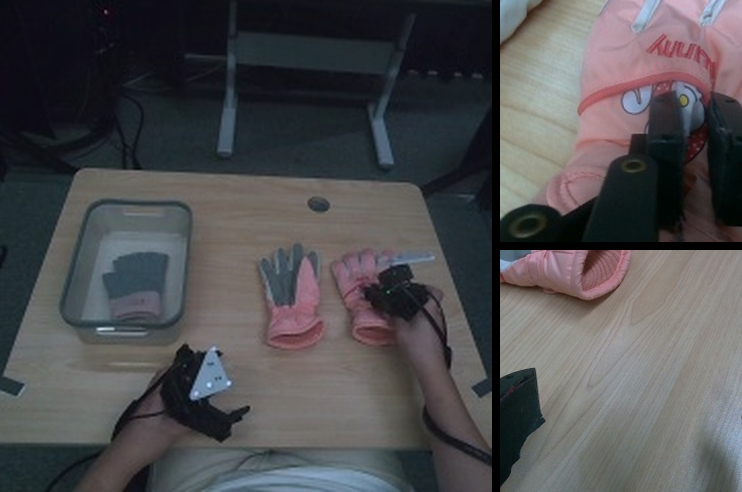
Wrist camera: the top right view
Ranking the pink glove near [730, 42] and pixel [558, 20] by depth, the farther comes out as pixel [558, 20].
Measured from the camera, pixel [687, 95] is ten centimetres away.
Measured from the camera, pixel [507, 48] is sixteen centimetres away.
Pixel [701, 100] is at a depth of ten centimetres.
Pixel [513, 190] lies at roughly thirteen centimetres from the camera.
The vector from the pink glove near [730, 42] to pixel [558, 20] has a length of nine centimetres.
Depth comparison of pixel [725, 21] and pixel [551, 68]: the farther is pixel [551, 68].
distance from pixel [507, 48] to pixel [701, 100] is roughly ten centimetres
